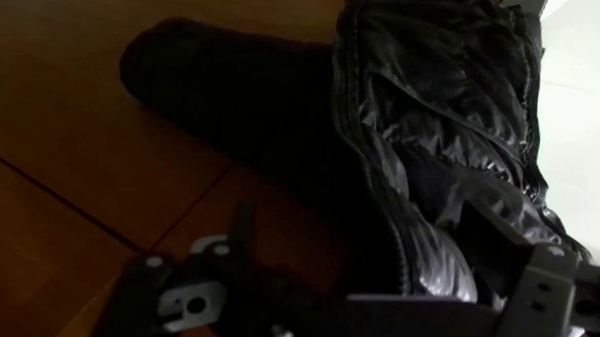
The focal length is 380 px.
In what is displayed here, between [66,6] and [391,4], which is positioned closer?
[391,4]

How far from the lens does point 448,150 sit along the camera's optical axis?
214 millimetres

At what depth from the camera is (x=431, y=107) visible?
228 millimetres

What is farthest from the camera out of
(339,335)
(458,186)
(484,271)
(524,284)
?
(458,186)

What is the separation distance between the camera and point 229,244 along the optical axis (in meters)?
0.116

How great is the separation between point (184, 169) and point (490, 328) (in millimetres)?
247

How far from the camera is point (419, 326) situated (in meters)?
0.087

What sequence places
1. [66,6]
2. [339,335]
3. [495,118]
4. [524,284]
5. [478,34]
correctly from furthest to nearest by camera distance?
[66,6], [478,34], [495,118], [524,284], [339,335]

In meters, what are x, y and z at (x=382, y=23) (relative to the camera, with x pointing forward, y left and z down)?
(0.286, -0.061, -0.108)

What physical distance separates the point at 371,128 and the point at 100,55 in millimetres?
363

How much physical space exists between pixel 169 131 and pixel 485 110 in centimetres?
24.3

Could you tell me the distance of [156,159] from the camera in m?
0.302

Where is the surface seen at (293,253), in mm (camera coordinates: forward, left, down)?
(239, 4, 54)

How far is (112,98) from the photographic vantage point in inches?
14.33

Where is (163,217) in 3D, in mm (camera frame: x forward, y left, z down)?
(261, 95, 34)

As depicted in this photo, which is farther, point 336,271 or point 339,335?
point 336,271

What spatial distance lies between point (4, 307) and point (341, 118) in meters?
0.229

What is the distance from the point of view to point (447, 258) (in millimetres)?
159

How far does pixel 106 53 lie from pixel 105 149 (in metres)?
0.168

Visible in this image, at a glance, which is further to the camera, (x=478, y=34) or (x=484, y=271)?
(x=478, y=34)

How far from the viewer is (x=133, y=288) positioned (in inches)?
3.68

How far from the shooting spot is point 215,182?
0.926 feet

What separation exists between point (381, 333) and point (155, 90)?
11.59 inches
